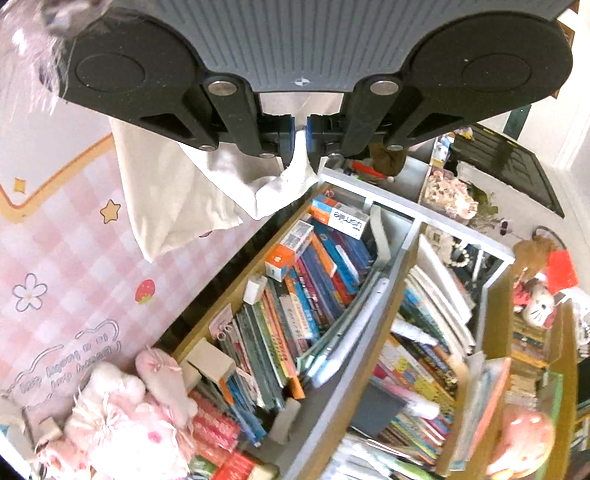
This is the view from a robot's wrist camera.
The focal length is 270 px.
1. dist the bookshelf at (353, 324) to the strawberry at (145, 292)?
0.338 metres.
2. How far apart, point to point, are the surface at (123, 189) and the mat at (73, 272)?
0.105 metres.
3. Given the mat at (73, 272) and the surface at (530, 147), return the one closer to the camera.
The mat at (73, 272).
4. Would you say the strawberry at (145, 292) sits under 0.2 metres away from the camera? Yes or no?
No.
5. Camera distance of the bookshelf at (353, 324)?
0.454 metres.
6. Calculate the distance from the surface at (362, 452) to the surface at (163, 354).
0.345 metres.
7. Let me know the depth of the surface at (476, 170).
1.543 metres.
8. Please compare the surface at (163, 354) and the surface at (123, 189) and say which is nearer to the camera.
The surface at (123, 189).
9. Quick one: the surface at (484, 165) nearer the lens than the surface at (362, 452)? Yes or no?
No.
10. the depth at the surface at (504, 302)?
0.549 metres.
